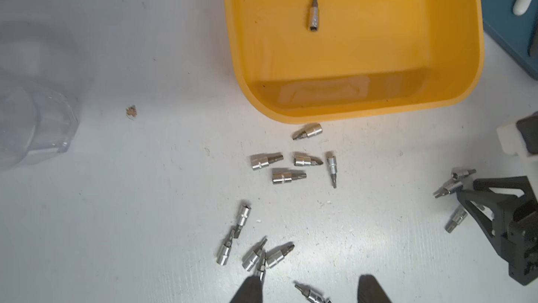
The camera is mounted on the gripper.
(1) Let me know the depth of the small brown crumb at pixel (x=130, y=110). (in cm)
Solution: ~24.0 cm.
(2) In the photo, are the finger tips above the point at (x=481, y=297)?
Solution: Yes.
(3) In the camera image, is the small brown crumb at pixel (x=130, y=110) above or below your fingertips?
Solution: Above.
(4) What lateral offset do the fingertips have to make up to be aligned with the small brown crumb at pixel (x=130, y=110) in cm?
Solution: Left by 15.0 cm.
